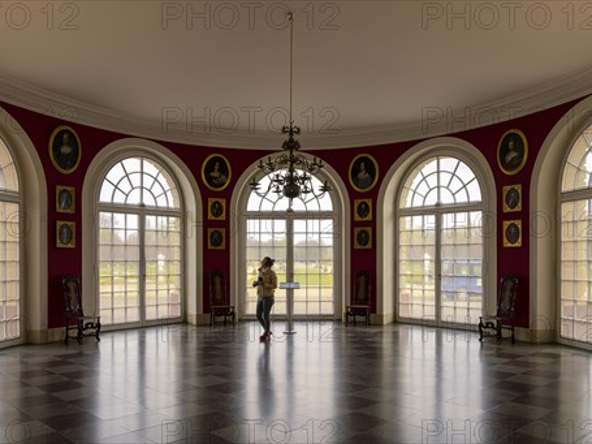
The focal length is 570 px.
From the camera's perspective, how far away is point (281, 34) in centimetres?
650

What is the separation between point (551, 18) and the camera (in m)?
6.19

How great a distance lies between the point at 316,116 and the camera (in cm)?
1036

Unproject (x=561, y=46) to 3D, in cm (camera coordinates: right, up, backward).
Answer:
(322, 213, -702)

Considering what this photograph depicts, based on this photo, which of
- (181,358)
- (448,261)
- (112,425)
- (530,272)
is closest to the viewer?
(112,425)

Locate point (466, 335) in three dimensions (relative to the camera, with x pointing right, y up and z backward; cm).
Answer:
(299, -199, -1013)

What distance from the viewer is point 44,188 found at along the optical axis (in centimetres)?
922

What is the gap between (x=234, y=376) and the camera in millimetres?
6851

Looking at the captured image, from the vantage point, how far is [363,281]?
1182 cm

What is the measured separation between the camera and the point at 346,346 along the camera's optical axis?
8.97m

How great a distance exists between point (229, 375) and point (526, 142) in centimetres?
611

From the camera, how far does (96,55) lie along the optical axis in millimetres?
7141

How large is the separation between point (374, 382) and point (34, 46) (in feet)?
18.5

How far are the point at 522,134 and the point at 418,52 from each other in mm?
3347

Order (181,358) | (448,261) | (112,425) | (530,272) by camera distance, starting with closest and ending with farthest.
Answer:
(112,425), (181,358), (530,272), (448,261)

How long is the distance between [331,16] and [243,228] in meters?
6.75

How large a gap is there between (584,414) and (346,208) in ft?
23.4

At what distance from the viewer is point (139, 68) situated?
7647mm

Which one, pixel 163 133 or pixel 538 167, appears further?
pixel 163 133

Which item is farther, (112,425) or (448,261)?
(448,261)

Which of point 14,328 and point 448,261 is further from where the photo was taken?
point 448,261

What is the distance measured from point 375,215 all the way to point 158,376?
6.27 meters

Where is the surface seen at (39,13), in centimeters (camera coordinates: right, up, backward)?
(-267, 217, -595)
